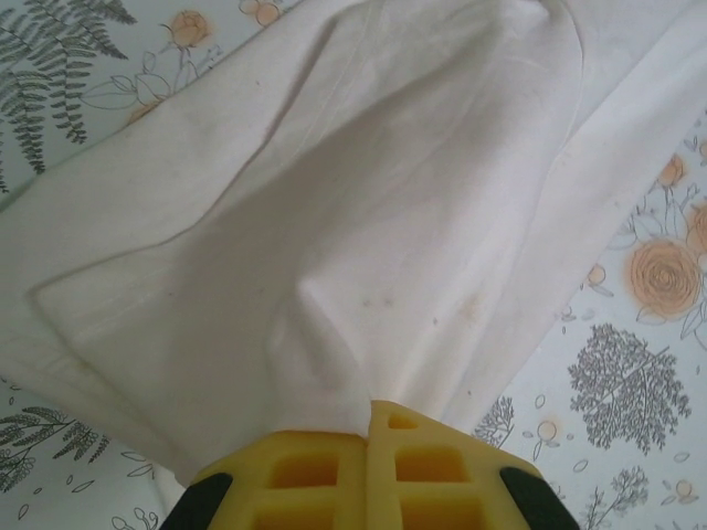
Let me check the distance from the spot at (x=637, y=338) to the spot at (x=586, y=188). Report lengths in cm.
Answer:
7.8
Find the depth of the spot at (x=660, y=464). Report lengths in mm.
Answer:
202
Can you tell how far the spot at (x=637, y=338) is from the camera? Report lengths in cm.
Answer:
20.9
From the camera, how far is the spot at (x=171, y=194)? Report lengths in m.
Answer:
0.192
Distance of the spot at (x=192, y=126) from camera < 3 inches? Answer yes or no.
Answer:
no
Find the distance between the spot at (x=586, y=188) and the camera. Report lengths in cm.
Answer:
21.0
